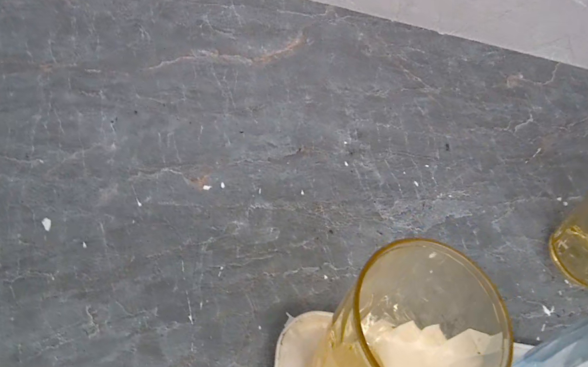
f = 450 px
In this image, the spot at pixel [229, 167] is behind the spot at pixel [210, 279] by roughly 2.4in.
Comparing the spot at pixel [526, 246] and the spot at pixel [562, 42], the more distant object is the spot at pixel [562, 42].
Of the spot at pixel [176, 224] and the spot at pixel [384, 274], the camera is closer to the spot at pixel [384, 274].
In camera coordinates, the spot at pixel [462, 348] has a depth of 9.5in.
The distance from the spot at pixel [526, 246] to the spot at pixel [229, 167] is 11.6in.
